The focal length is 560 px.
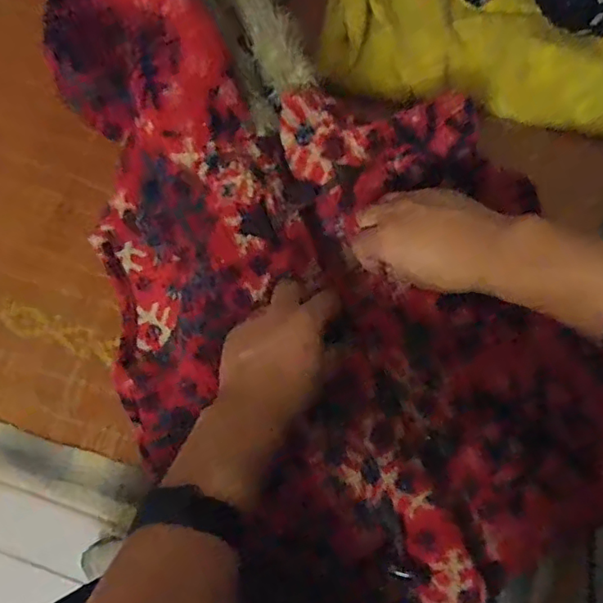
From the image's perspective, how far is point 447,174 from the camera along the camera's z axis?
52.5 centimetres

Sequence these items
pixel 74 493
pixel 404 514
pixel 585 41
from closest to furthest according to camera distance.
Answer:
pixel 404 514, pixel 74 493, pixel 585 41

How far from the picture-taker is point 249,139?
521 millimetres

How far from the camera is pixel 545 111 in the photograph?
608 millimetres

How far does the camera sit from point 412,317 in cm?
52.1

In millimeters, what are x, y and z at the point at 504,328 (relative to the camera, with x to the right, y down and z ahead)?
(189, 27, 510)

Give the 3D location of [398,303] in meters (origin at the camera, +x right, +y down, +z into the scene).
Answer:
(0.093, 0.004, 0.522)

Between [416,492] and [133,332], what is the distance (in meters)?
0.304

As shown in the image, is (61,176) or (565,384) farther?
(61,176)

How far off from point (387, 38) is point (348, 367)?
14.20 inches

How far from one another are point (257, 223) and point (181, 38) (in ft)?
0.532

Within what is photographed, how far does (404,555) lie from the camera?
465mm

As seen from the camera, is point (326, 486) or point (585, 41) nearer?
point (326, 486)

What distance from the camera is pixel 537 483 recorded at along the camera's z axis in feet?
1.598

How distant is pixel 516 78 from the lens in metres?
0.605

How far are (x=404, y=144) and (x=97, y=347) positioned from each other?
346 mm

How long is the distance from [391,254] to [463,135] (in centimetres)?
14.9

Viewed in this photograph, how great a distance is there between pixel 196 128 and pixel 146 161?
0.232ft

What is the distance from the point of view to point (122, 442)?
0.539 metres

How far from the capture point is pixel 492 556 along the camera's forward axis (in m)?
0.473

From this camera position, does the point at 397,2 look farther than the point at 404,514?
Yes

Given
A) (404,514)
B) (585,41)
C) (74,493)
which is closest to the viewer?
(404,514)

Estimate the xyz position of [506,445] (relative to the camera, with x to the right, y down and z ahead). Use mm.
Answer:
(189, 133, 497)
